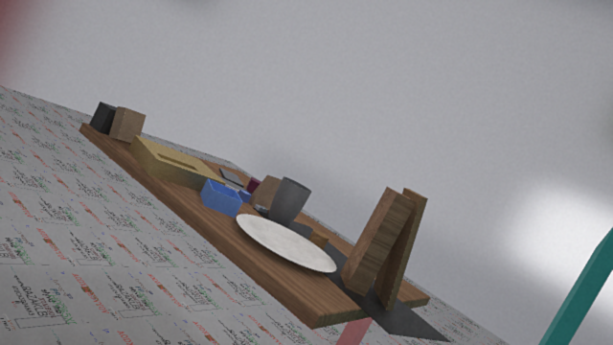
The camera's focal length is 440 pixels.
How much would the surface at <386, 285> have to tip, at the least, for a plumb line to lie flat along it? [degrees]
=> 12°.
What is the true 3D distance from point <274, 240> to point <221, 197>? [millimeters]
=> 150 mm.
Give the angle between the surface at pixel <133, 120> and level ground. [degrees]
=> 75°.
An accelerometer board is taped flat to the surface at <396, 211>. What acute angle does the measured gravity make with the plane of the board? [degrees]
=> 0°.
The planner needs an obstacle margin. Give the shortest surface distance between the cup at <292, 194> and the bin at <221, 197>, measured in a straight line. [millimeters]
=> 118 mm.
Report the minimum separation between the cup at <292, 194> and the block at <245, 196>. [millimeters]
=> 68 mm.
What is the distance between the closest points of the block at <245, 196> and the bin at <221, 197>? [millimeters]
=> 110 mm.
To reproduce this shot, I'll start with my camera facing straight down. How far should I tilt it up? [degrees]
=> 86°.
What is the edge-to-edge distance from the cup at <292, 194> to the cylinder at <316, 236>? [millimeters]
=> 73 mm.
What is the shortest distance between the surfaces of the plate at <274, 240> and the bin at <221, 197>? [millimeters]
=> 12 mm.
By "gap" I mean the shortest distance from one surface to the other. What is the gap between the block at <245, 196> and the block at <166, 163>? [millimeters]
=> 86 mm.
